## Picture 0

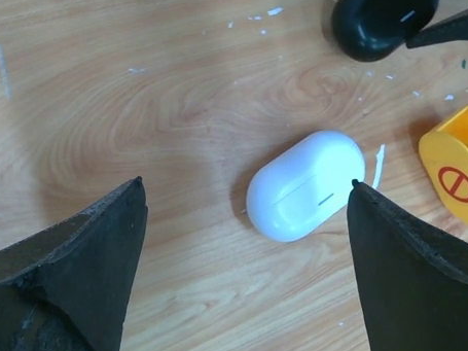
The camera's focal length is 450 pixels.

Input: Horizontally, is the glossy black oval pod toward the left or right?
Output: right
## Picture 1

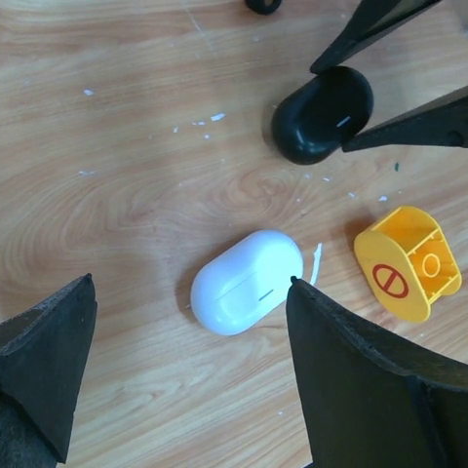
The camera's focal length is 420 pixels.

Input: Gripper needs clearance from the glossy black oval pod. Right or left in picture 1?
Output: left
